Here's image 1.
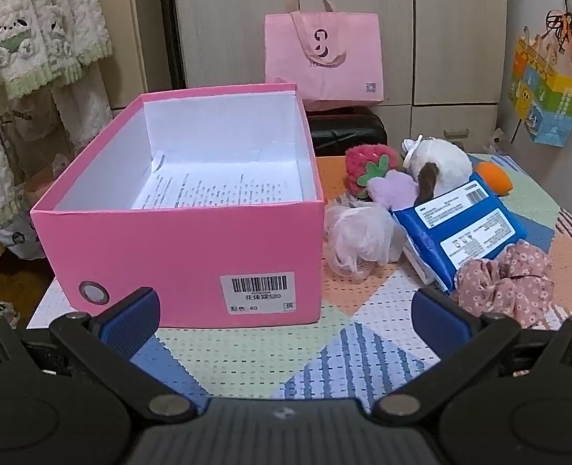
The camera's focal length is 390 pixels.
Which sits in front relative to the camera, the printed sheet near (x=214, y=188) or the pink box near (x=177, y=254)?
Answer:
the pink box
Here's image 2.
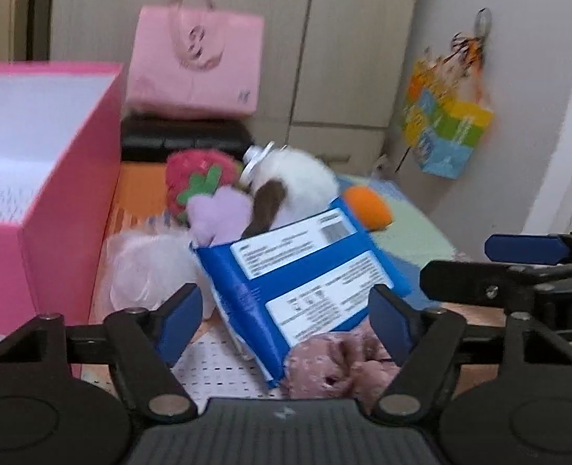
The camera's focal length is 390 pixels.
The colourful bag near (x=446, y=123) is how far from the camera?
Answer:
31.3 inches
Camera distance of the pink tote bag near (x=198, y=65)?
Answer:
33.6 inches
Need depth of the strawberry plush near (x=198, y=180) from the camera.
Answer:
12.2 inches
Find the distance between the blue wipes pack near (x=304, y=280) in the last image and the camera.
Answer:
8.7 inches
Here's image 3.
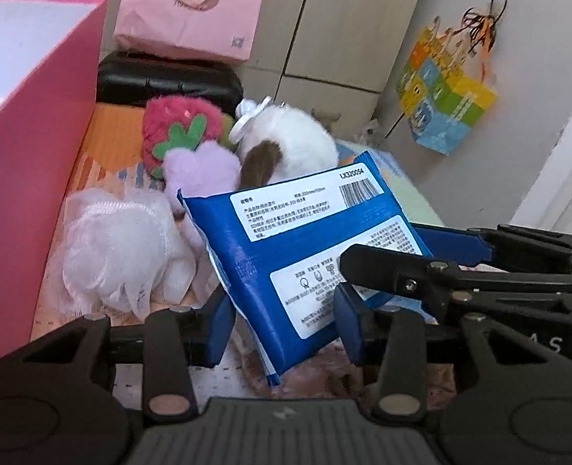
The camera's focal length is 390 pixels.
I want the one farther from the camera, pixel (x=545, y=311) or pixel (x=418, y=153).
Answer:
pixel (x=418, y=153)
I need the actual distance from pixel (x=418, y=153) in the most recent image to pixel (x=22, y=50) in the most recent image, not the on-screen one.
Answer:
37.9 inches
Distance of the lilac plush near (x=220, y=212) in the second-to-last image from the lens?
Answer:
11.4 inches
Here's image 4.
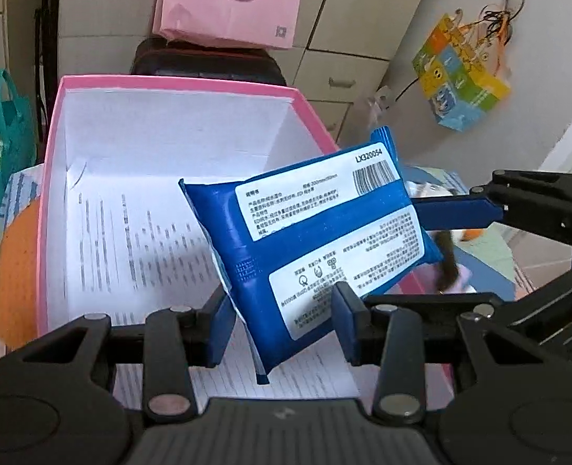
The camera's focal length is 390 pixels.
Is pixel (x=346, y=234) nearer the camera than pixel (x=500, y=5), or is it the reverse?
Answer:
pixel (x=346, y=234)
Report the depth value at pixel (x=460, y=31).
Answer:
33.2 inches
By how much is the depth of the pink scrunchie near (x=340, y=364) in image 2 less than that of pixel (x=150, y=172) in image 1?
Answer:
13.0 inches
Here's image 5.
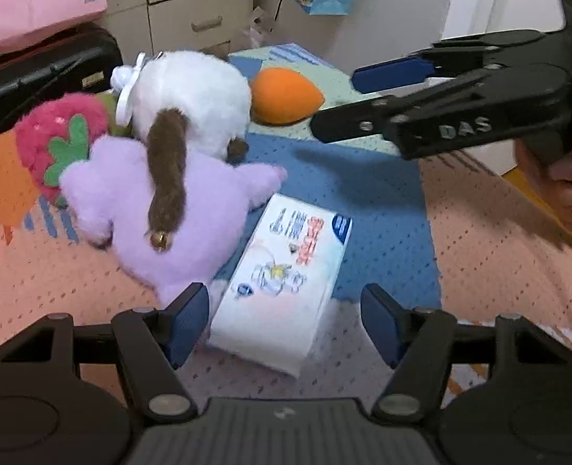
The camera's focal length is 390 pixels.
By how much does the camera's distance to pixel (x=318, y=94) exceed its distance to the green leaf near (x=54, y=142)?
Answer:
3.4 inches
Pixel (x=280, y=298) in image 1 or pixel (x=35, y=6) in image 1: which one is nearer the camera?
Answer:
pixel (x=280, y=298) in image 1
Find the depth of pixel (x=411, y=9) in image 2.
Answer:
40.6 inches
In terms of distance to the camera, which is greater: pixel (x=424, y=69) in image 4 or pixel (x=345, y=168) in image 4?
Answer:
pixel (x=424, y=69) in image 4
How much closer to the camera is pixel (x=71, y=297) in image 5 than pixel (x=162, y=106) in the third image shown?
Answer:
3.3 inches
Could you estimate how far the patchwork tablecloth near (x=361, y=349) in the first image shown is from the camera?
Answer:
10.8 inches
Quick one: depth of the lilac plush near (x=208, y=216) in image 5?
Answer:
6.9 inches
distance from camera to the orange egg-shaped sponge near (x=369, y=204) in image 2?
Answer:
13.9 inches
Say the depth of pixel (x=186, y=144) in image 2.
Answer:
33.8 inches
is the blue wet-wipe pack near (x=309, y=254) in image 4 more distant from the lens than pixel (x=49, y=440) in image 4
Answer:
yes
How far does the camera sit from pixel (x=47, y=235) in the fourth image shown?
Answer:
7.3 inches
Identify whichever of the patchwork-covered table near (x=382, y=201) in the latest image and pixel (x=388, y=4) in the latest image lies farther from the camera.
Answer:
pixel (x=388, y=4) in the latest image
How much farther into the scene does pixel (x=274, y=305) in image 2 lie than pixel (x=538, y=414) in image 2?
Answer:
6.0 inches
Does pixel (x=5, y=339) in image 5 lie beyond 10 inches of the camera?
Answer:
no
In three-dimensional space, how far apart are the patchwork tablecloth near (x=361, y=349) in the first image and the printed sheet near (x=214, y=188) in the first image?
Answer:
11.0 inches
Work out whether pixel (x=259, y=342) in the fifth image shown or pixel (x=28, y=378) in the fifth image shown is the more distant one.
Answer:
pixel (x=259, y=342) in the fifth image shown
